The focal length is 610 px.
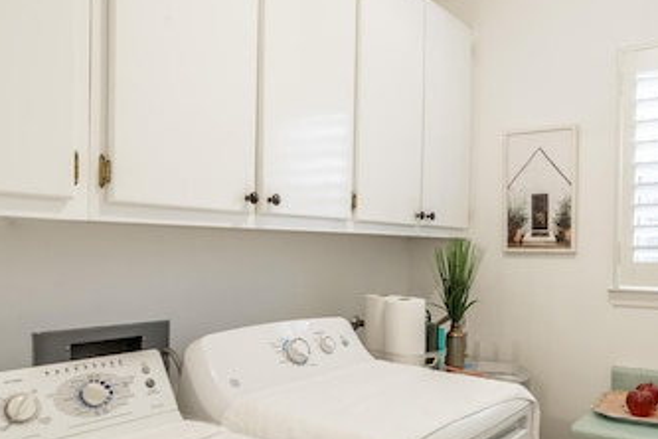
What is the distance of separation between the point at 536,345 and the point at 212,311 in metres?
1.38

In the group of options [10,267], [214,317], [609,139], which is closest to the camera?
[10,267]

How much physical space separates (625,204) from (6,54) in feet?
6.79

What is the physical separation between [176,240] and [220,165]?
1.46ft

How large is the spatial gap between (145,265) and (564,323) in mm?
1647

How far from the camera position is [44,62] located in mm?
1261

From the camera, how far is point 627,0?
2.38 meters

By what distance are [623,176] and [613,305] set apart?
511 millimetres

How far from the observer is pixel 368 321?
2.24m

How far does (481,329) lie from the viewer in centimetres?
268

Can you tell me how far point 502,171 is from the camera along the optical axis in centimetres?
266

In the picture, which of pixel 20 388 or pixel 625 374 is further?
pixel 625 374

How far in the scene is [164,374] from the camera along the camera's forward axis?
148cm

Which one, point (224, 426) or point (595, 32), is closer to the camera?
point (224, 426)

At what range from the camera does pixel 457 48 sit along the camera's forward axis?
8.55 feet

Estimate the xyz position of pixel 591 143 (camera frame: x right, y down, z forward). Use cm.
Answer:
(108, -31, 243)

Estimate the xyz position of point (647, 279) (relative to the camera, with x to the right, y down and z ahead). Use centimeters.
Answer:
(123, 23, 224)

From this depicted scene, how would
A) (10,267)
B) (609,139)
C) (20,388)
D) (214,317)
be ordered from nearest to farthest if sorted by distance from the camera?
(20,388)
(10,267)
(214,317)
(609,139)

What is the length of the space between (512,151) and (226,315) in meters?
1.43

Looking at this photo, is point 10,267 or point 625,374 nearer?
point 10,267

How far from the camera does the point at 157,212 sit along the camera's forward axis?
146cm

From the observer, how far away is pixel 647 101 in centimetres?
229

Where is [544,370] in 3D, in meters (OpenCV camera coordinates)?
(0.92, 0.64, 2.47)
